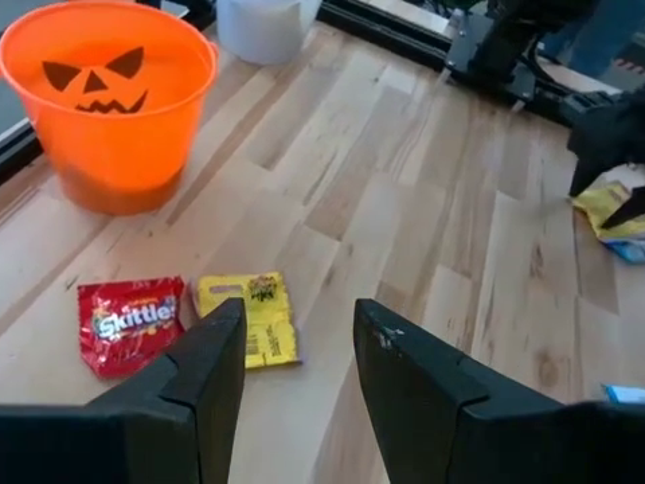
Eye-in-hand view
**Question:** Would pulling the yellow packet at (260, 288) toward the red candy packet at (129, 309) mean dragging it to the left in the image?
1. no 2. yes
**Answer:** 2

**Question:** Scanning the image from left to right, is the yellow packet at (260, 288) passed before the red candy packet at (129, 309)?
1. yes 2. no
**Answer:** 2

